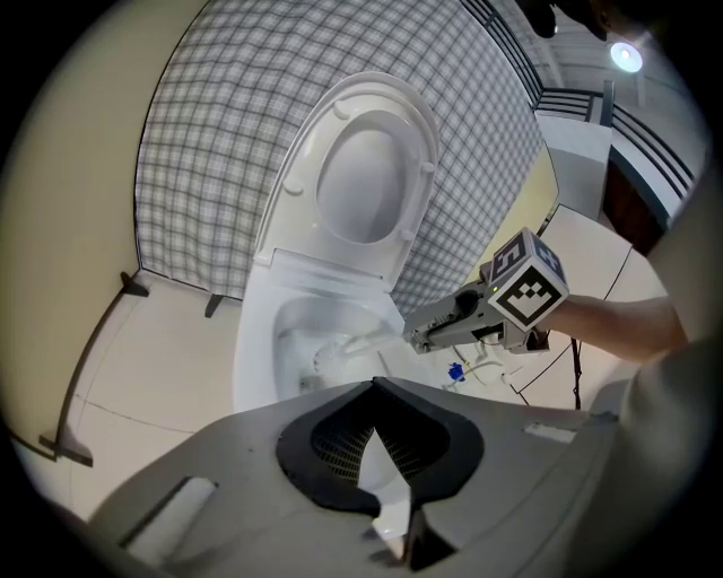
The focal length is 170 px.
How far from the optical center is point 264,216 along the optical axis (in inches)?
11.79

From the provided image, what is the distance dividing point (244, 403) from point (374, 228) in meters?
0.45

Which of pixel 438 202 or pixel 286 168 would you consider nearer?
pixel 286 168

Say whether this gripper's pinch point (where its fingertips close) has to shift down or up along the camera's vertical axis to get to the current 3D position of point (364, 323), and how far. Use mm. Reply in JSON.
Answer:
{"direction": "down", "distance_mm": 32}

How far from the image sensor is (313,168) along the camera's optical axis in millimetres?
287

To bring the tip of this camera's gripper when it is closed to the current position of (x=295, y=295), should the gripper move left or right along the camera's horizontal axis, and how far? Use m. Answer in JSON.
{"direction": "left", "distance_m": 0.147}

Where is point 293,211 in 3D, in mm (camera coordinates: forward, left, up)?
(320, 146, 163)

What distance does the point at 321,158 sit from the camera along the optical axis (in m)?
0.28

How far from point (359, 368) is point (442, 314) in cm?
30.5

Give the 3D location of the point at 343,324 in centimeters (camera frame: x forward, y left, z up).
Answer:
(44.2, 5.2, -9.0)

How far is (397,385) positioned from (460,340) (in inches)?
6.58

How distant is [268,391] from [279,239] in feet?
0.97

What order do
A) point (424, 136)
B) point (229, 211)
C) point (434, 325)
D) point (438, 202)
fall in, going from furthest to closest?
1. point (438, 202)
2. point (229, 211)
3. point (424, 136)
4. point (434, 325)

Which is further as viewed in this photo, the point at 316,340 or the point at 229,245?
the point at 229,245

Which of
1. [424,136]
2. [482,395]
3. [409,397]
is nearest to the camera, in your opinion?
[409,397]

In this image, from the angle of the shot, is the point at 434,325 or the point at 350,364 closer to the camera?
the point at 434,325

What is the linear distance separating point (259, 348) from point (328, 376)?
30.2 cm

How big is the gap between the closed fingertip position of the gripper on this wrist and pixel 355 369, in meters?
0.38

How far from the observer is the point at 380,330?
1.358 ft

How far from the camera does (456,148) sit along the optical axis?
0.57 meters

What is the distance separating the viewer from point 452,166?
616mm

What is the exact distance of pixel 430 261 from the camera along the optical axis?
3.051 feet

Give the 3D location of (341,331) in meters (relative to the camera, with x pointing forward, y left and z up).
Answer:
(0.456, 0.060, -0.112)

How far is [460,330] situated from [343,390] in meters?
0.18

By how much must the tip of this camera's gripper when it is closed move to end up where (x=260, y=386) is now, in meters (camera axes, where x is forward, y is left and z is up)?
(0.053, 0.126, -0.057)

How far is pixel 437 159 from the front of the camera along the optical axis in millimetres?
381

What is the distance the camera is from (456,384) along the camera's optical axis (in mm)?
918
